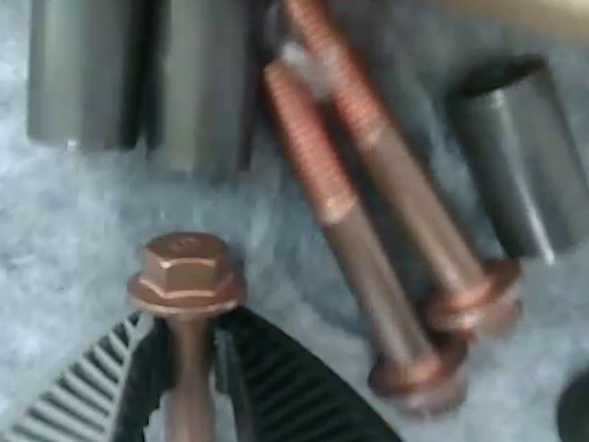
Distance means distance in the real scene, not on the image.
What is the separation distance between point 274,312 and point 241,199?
2.4 centimetres

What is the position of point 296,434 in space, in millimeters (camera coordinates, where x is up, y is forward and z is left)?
(-32, 94, 0)

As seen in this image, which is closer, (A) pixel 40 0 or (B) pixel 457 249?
(A) pixel 40 0

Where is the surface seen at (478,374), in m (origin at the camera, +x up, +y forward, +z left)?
(-0.033, 0.136, -0.039)

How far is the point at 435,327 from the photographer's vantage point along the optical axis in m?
0.12

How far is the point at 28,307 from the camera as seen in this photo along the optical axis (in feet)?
0.38

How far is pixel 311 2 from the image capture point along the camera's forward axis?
0.353 ft

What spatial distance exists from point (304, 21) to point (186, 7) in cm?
2.1

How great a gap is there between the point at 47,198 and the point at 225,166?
35mm

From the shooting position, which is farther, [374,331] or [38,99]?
[374,331]

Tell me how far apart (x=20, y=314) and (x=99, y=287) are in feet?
0.05

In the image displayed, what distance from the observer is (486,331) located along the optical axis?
4.81 inches

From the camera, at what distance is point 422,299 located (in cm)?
12.7

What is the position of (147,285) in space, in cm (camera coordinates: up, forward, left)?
(-1.2, 11.1, 2.6)

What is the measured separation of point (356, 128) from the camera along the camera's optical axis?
11.4cm

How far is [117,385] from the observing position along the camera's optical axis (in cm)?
10.1

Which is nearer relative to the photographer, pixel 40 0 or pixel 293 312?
pixel 40 0

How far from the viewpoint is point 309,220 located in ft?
0.40

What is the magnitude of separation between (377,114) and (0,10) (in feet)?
0.22

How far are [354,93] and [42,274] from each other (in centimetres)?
6.6

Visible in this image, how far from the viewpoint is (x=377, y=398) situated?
132 mm
